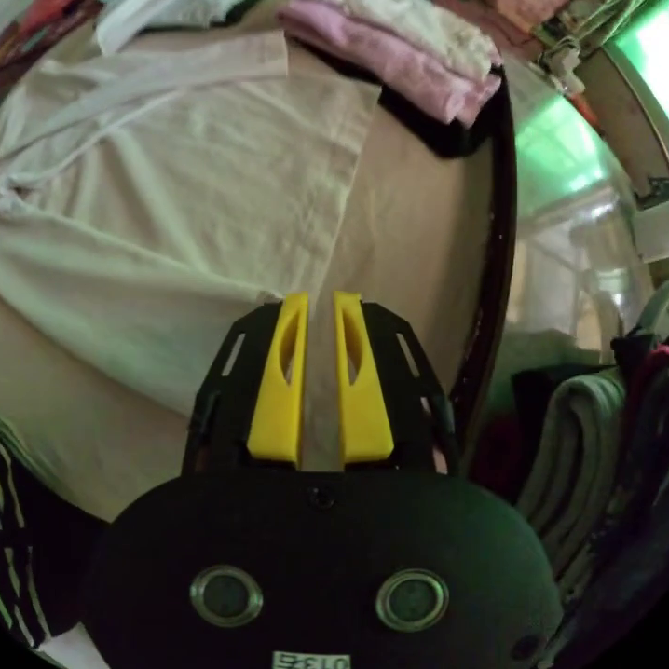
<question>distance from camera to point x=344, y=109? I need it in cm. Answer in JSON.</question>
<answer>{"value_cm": 21.4}</answer>
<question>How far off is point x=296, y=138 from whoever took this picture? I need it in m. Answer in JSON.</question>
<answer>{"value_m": 0.207}</answer>
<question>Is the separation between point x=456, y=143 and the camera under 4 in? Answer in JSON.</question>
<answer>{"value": false}</answer>
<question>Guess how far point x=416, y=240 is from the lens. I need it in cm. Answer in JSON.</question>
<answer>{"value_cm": 23.3}</answer>
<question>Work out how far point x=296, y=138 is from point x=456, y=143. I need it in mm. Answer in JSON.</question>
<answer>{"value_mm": 172}</answer>
